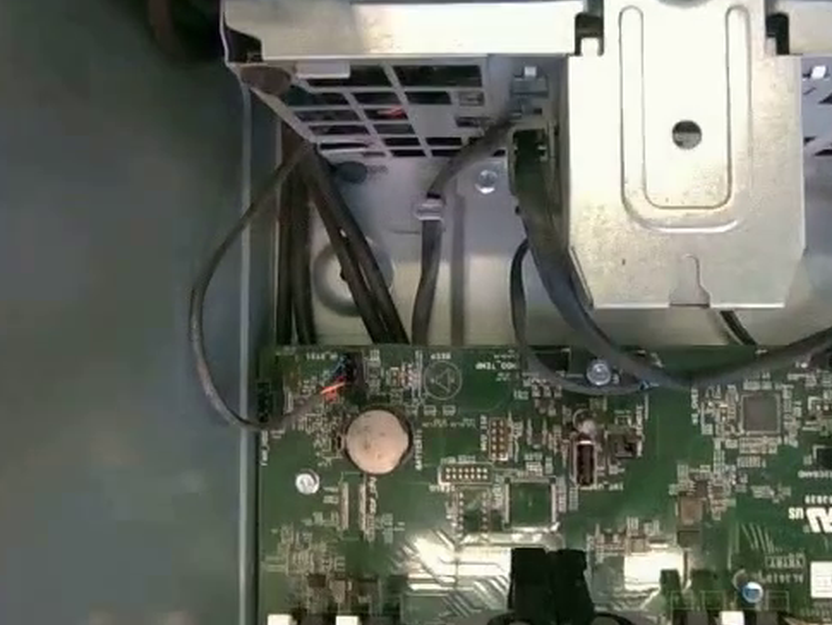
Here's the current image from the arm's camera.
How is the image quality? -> Slightly soft, with bright glare in places
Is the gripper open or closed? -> The black gripper tips at the bottom edge look closed, as they are together.
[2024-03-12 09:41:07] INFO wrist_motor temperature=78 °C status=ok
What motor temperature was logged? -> 78 °C
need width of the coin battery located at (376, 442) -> about 0.021 metres
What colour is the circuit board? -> Green
